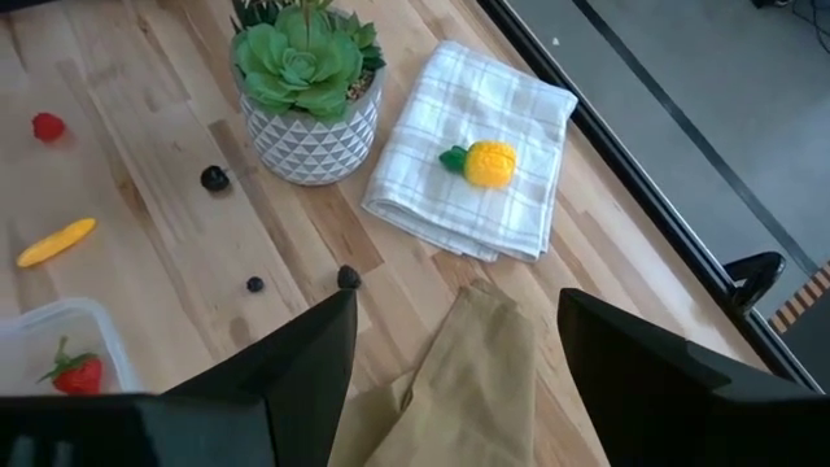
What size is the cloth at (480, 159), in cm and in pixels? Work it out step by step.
Physical span: about 20.0 cm
Endpoints: (397, 123), (554, 191)
Span in the image = sqrt((554 - 397)^2 + (191 - 123)^2) = 171 px
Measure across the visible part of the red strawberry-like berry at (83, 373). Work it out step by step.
Physical span: about 4.0 cm
Endpoints: (54, 359), (100, 382)
Span in the image = sqrt((100 - 54)^2 + (382 - 359)^2) = 51 px
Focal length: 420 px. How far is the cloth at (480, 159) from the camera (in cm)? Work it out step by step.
Depth = focal length * physical span / span in the image = 420 * 20.0 / 171 = 49.1 cm
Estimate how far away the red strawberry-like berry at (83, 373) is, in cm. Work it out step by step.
Depth = focal length * physical span / span in the image = 420 * 4.0 / 51 = 32.9 cm
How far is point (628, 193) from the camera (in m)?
0.536
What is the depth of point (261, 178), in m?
0.449
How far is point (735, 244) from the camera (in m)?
1.641
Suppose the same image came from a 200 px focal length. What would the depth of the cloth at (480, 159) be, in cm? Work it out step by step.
Depth = focal length * physical span / span in the image = 200 * 20.0 / 171 = 23.4 cm
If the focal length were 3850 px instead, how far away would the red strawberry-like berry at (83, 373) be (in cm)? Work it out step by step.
Depth = focal length * physical span / span in the image = 3850 * 4.0 / 51 = 302.0 cm
